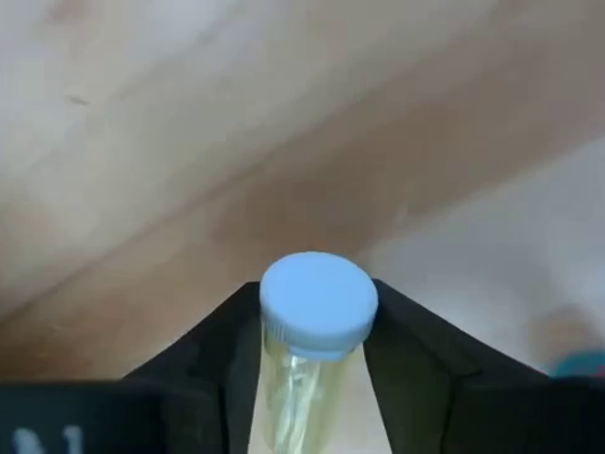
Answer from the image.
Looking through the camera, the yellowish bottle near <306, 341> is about 9 centimeters away.
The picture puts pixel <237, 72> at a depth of 9 centimeters.
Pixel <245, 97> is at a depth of 10 centimeters.
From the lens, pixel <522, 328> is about 13 centimeters away.
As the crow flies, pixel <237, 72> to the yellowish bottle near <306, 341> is 6 centimeters.
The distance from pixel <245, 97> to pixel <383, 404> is 8 centimeters.
